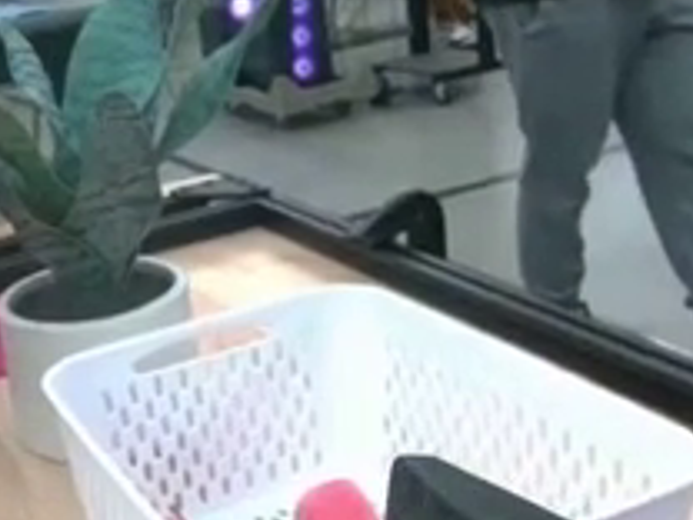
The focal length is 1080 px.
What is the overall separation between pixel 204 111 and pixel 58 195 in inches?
3.12

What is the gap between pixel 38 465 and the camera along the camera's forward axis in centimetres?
51.2

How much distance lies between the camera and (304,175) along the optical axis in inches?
167.58

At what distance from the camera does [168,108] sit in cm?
49.9

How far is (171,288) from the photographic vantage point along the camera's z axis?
53.7cm

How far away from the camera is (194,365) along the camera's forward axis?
44.5 centimetres

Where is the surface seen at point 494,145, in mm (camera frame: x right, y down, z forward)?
(525, -431, 4404)

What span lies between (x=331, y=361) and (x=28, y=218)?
157 millimetres

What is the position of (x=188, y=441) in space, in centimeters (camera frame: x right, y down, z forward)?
(-6.6, 7.6, 44.8)

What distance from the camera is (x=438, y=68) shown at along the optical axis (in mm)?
5304

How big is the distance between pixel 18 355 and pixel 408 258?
11.96 inches

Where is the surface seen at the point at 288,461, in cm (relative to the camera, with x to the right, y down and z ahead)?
(-2.6, 8.7, 47.5)

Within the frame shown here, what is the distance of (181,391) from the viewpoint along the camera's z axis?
0.443 m

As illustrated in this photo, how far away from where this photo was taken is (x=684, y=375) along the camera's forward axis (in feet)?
1.775

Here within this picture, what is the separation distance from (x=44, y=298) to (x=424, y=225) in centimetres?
30.3

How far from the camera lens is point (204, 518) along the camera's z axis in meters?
0.454

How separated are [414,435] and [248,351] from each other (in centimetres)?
7.5
